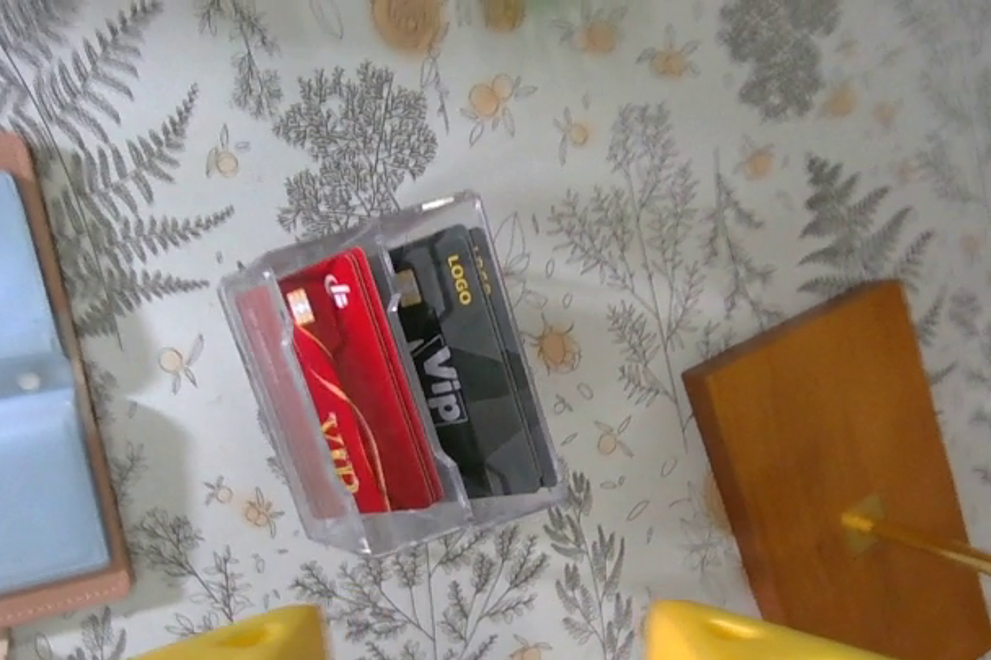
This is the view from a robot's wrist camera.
Relative to the end effector, the credit cards at <362, 383> falls on the left.
The wooden board at <835, 457> lies to the gripper's right.
The forward distance from the fingertips along the tool axis to the credit cards at <362, 383> is 0.120 metres.
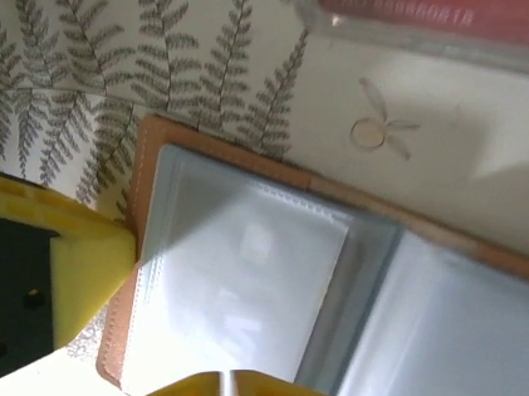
Relative to the end effector, the holder at <470, 347> falls on the right.
The forward distance from the fingertips along the tool axis to the holder at <470, 347> is 0.020 metres.
